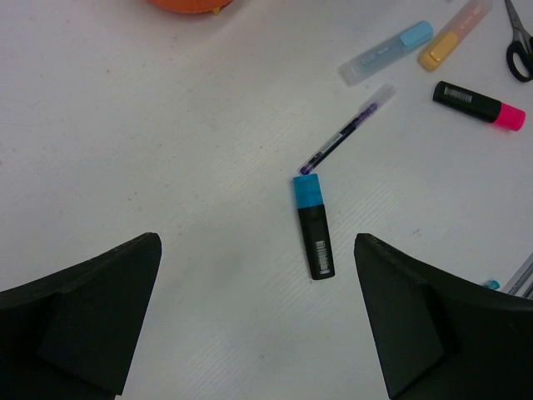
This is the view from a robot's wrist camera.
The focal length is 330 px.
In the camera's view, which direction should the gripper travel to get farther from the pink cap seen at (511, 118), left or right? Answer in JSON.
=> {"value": "left"}
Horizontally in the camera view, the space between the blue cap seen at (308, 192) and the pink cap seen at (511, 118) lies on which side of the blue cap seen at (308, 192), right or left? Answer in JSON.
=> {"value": "right"}
